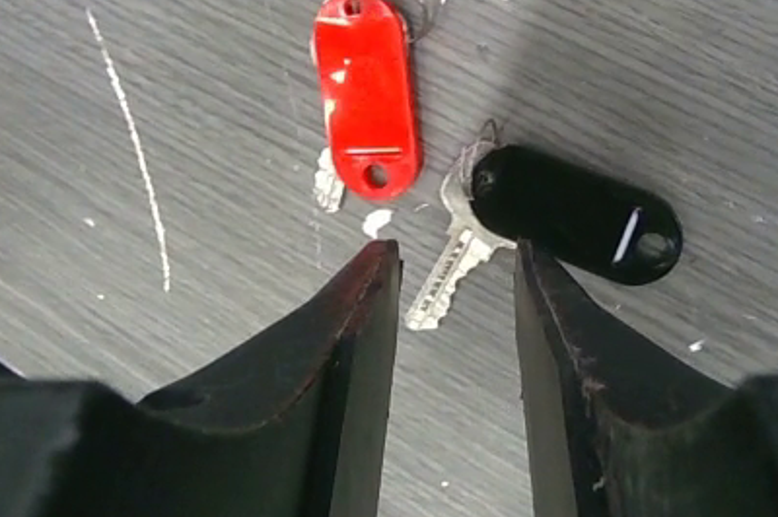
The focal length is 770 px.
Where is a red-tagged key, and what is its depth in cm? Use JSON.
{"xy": [362, 43], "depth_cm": 16.8}
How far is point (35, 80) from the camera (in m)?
0.213
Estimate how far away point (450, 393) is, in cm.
19.1
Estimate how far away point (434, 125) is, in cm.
17.5
